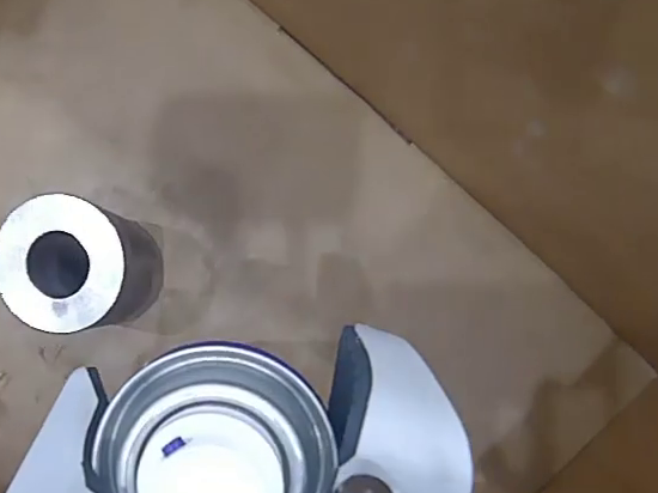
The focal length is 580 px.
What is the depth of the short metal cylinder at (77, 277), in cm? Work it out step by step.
Physical span ≈ 3.7 cm
Endpoints: (77, 198), (77, 330)
Apparent span = 330 - 198 = 132 px
Distance from the camera = focal length × physical span / apparent span = 580 × 3.7 / 132 = 16.3 cm
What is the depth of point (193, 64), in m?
0.20
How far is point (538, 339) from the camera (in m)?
0.20
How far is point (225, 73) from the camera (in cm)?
20.0
